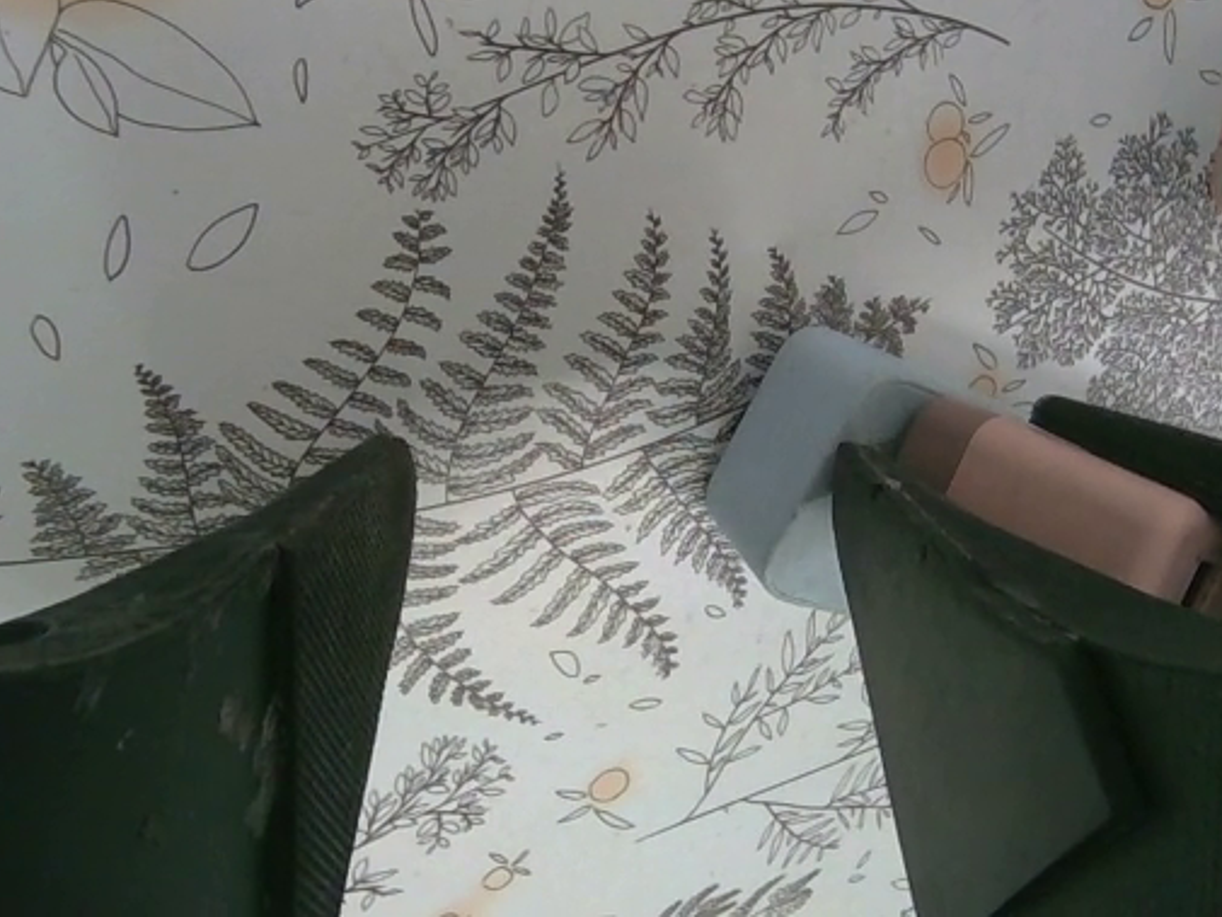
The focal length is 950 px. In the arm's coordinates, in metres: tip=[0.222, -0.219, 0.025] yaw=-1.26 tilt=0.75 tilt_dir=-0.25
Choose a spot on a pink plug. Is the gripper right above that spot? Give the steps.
Pink plug: at (1056, 494)
Spot straight below the gripper: (574, 423)
Error right in the image ~ 0.042 m
Error up in the image ~ 0.004 m
Image right, in the arm's axes = (cos(yaw), sin(yaw)) = (cos(-1.26), sin(-1.26)) = (0.306, -0.952)
Image up, in the arm's axes = (-sin(yaw), cos(yaw)) = (0.952, 0.306)
Move = error right * image right + error up * image up = 0.042 * (0.306, -0.952) + 0.004 * (0.952, 0.306) = (0.017, -0.039) m
Target = tip + move = (0.222, -0.219) + (0.017, -0.039) = (0.239, -0.258) m
Length of the move = sqrt(0.017**2 + (-0.039)**2) = 0.043 m
Lined up (within 0.02 m)? 0.043 >= 0.02, so no
